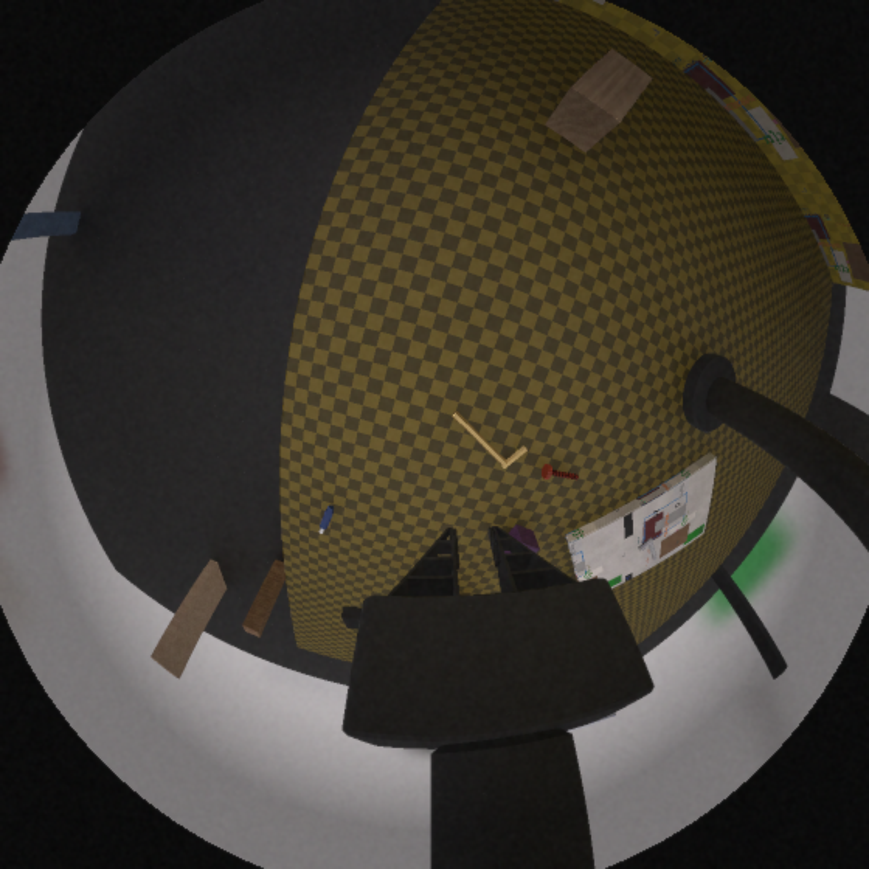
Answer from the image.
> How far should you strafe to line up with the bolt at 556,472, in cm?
9.7 centimetres right
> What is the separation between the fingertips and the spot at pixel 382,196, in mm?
243 millimetres
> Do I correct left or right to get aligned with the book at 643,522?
right
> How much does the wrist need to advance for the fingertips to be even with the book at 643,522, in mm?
99 millimetres
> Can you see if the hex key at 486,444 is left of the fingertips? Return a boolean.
false
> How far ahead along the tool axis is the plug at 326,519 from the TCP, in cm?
11.1 centimetres
